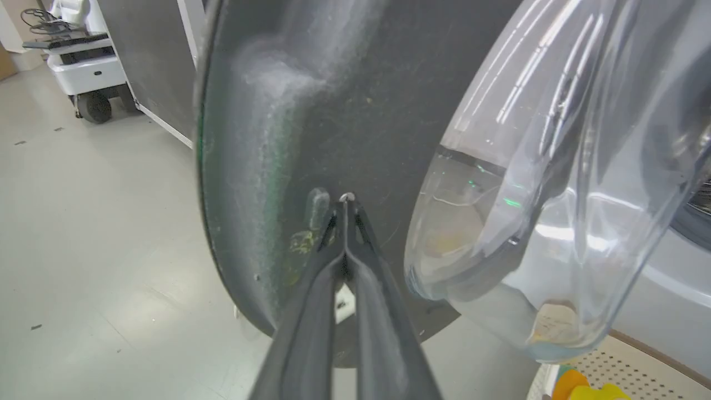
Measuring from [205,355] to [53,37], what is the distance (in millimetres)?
1489

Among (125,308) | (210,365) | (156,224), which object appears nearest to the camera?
(210,365)

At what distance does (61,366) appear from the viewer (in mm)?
541

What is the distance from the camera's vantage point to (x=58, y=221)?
2.996 feet

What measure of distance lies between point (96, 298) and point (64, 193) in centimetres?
60.8

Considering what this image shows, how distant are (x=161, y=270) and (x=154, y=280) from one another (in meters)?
0.033

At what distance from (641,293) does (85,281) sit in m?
1.250

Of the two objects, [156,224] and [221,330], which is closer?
[221,330]

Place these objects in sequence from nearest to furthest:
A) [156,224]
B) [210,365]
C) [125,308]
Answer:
[210,365]
[125,308]
[156,224]

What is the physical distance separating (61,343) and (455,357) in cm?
87.6

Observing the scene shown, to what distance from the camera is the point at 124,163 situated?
3.561ft

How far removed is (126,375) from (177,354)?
102 mm

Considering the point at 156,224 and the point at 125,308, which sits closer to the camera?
the point at 125,308

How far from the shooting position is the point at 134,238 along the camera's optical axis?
84.3 cm

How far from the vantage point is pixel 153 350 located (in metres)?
0.579

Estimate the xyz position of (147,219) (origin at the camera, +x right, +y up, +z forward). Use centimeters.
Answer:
(-69.7, -8.8, 91.7)

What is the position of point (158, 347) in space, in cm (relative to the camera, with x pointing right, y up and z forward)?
(-42.6, -34.2, 58.4)

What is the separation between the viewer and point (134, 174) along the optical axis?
104.5 cm

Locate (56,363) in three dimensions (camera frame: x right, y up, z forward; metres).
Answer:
(-0.639, -0.369, 0.545)

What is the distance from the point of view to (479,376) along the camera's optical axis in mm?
509

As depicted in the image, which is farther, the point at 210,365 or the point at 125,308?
the point at 125,308

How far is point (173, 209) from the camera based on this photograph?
0.953 metres

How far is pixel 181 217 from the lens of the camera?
0.926 metres
